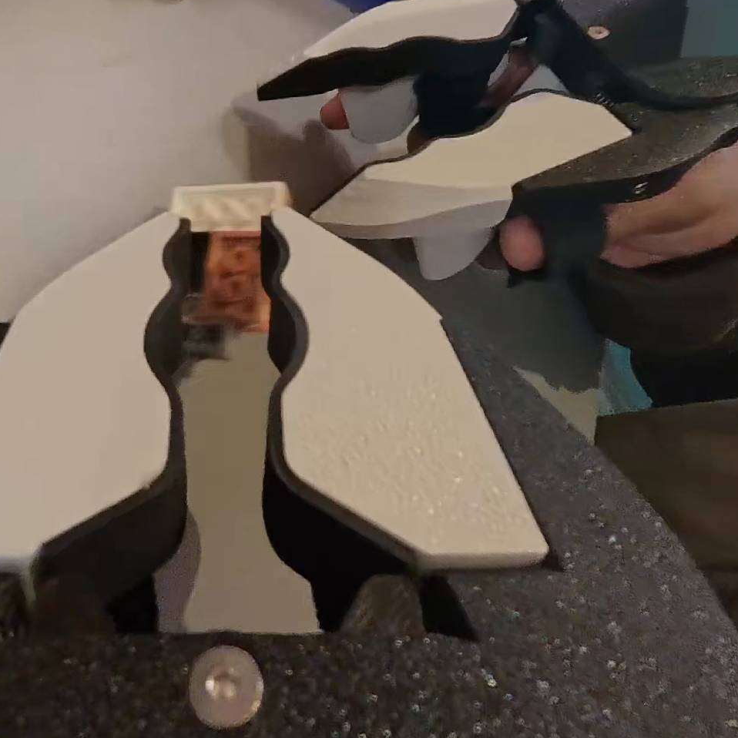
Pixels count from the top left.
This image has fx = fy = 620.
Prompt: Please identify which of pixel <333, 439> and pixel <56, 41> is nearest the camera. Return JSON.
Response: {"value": "pixel <333, 439>"}

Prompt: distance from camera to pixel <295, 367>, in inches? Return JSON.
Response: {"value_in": 3.4}

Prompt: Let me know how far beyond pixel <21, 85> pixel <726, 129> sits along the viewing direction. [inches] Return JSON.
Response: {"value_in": 2.2}

